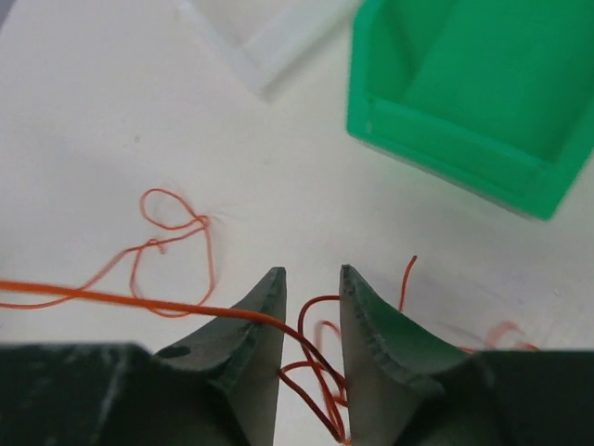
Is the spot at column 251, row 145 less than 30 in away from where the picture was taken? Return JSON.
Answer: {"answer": true}
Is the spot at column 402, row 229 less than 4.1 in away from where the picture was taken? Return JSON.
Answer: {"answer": false}
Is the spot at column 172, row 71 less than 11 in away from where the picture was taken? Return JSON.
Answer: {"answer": false}
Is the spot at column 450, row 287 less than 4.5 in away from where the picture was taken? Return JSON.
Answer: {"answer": false}
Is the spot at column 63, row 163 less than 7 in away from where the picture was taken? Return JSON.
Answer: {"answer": false}
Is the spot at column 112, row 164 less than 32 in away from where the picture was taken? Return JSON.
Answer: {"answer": true}
